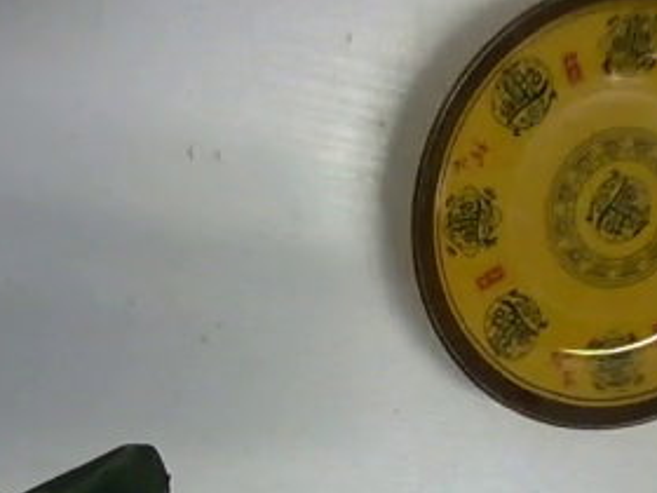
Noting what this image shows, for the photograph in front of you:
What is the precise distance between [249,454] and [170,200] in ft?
0.28

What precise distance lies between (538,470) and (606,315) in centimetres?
6.2

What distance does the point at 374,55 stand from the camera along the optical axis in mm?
298

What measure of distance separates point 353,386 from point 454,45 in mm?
116

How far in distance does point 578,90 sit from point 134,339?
0.16 meters

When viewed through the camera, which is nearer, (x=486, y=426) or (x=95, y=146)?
(x=95, y=146)

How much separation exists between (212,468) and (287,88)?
125 millimetres

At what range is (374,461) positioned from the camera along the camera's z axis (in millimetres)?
314

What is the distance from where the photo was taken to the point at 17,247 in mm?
292

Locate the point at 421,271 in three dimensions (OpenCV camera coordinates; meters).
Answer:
(0.030, 0.008, 0.294)

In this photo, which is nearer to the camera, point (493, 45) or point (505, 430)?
point (493, 45)

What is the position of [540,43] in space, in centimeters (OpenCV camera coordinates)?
(6.6, -6.3, 28.7)

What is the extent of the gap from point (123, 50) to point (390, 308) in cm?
11.3

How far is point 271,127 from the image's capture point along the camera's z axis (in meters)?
0.30

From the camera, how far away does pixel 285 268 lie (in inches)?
11.90

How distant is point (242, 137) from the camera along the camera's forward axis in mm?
296

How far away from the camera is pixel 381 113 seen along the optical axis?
30.0cm

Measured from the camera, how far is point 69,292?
0.30m

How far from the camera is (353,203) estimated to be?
0.30m

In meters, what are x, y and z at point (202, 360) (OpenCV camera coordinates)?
(-0.040, 0.037, 0.303)

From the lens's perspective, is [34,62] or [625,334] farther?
[625,334]
